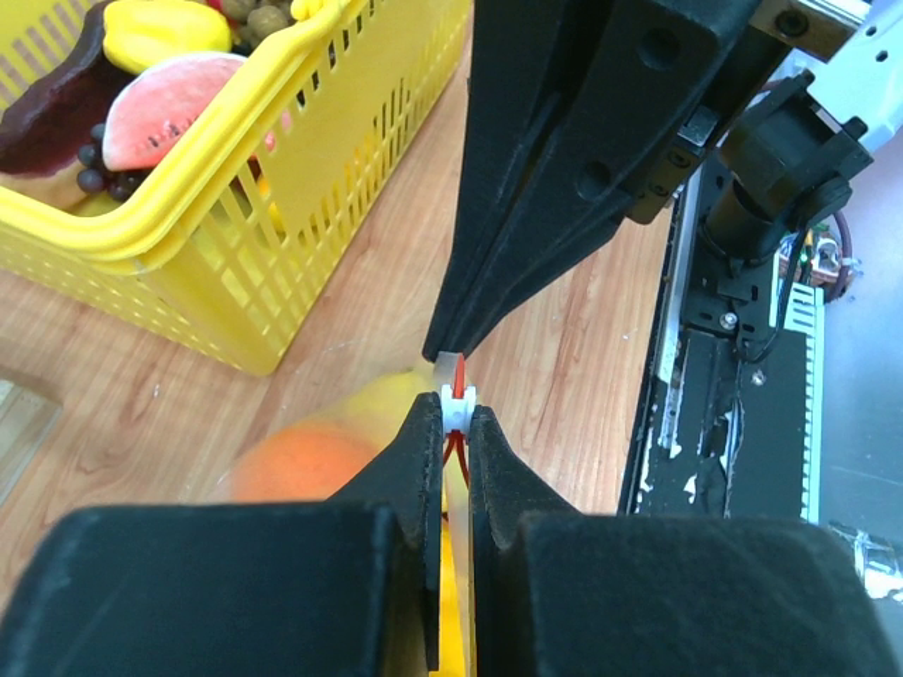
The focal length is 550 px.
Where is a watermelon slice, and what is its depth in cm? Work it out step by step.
Pixel: (161, 105)
Edge pixels: (107, 167), (203, 52)
Span in the image = √((203 − 107)² + (167 − 52)²) = 150 px
Physical span ≈ 10.9 cm
Distance = focal length × physical span ÷ span in the image = 550 × 10.9 ÷ 150 = 40.0 cm
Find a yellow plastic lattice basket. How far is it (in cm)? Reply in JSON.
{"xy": [192, 261], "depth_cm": 24.2}
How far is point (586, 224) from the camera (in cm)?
15.7
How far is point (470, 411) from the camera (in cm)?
13.4
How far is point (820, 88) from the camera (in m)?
0.345
